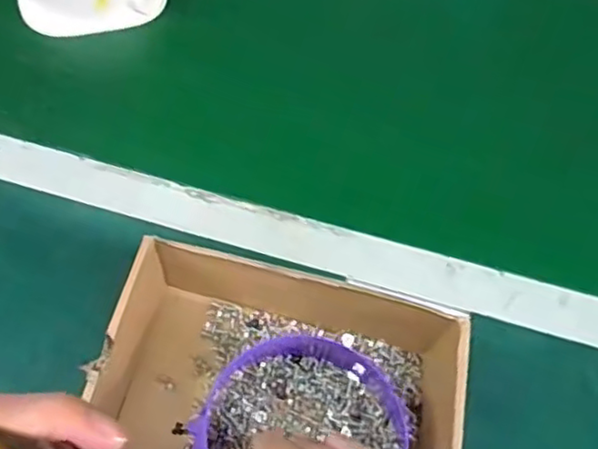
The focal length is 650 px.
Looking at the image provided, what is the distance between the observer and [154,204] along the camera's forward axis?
0.478 metres

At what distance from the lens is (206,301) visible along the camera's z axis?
0.447 meters

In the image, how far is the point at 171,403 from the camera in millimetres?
410

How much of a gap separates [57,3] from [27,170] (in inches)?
6.40

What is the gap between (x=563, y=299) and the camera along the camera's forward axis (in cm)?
49.0

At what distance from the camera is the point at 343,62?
35.24 inches

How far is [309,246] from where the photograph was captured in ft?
1.610

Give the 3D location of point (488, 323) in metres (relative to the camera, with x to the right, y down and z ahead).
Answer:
(0.131, 0.072, 0.482)

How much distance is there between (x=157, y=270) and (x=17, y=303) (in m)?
0.109

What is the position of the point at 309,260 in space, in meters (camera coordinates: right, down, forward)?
(0.004, 0.028, 0.490)

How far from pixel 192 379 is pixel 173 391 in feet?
0.049

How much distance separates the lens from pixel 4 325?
438mm

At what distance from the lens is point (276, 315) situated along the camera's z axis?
0.450m

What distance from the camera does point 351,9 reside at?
2.766ft

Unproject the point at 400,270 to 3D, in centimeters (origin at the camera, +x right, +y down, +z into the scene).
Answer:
(7.1, 3.6, 49.5)
